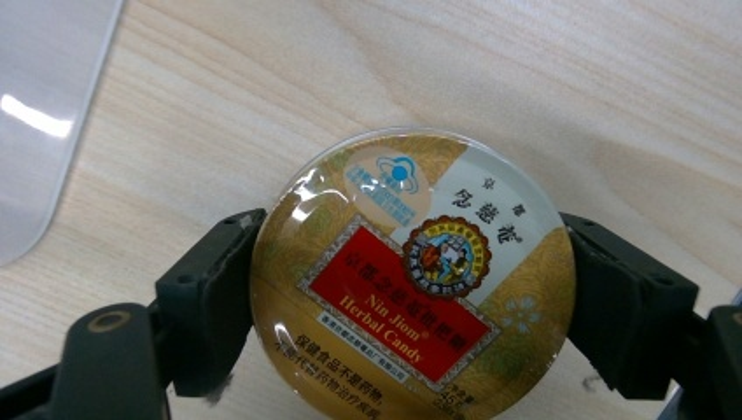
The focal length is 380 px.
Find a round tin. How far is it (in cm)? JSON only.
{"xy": [413, 273], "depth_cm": 7.0}
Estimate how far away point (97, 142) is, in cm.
10.6
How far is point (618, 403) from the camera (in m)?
0.11
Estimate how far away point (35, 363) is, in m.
0.12
